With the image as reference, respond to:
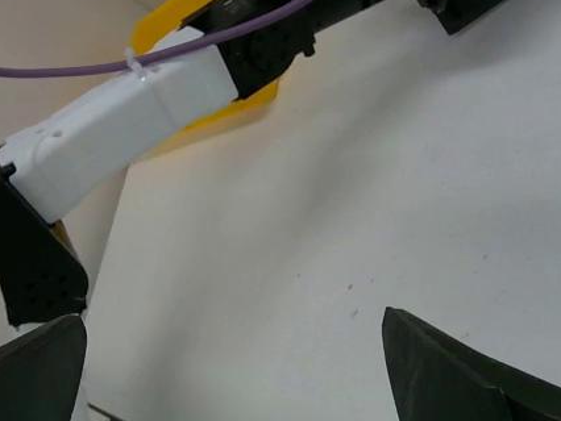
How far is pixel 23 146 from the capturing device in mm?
367

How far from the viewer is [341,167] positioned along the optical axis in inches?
22.03

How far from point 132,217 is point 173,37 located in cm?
49.2

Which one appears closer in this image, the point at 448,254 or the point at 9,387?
the point at 9,387

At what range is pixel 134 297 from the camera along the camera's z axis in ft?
2.477

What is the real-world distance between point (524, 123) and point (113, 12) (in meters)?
0.798

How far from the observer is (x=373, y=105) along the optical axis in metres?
0.560

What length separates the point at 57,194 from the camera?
0.375 metres

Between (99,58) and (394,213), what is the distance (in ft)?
2.257

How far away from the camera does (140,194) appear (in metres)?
0.851

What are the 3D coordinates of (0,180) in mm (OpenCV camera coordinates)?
(-192, -20, 348)

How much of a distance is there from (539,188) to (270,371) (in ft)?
0.979

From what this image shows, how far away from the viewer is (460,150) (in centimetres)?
46.8

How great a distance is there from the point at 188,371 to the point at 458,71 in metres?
0.437

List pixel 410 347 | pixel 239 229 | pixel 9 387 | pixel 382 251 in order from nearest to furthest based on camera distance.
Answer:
pixel 9 387
pixel 410 347
pixel 382 251
pixel 239 229

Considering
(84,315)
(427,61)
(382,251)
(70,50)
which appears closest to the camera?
(382,251)

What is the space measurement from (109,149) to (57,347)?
281mm

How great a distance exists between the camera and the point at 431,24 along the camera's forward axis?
545 mm

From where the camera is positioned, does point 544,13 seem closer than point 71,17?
Yes

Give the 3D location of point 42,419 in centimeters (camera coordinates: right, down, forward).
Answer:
(-5.4, 4.7, 11.1)

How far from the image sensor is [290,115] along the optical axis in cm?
65.0

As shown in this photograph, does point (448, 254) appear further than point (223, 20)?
Yes

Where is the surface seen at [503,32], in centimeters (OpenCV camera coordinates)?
(19.6, -15.6, 48.2)
